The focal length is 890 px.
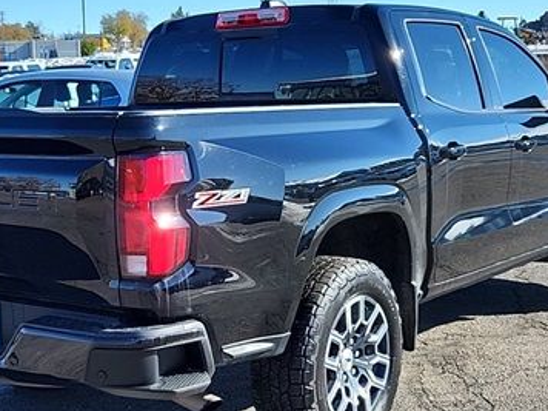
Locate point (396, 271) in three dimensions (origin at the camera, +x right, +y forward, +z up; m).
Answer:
(0.60, 4.42, -0.32)

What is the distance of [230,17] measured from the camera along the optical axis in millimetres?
4996

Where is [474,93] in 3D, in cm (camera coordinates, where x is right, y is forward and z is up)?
(112, 509, 63)

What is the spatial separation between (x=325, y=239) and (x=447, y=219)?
88 centimetres

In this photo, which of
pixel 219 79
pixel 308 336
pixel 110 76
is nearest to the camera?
pixel 308 336

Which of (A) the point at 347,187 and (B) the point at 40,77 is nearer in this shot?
(A) the point at 347,187

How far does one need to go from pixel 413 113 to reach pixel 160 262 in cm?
186

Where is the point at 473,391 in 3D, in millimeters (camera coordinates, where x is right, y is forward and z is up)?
(1050, 4810, -985)

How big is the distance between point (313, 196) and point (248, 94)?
1.38 meters

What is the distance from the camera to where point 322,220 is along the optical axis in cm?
369

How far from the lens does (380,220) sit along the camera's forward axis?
427cm

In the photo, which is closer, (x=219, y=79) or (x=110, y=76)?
(x=219, y=79)

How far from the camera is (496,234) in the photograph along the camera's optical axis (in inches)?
202

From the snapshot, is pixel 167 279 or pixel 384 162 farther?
pixel 384 162

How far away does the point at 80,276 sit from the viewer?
318 centimetres

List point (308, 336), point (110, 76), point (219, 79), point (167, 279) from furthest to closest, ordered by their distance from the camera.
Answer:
1. point (110, 76)
2. point (219, 79)
3. point (308, 336)
4. point (167, 279)

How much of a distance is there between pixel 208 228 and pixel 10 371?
3.08 ft

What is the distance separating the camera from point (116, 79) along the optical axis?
1024 cm

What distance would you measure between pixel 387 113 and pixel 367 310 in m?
0.94

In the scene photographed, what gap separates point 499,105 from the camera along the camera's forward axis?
5.29 m

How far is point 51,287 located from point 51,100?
310 inches

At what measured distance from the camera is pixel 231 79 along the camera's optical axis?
4.97 metres

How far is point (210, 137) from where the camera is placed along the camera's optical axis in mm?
3235
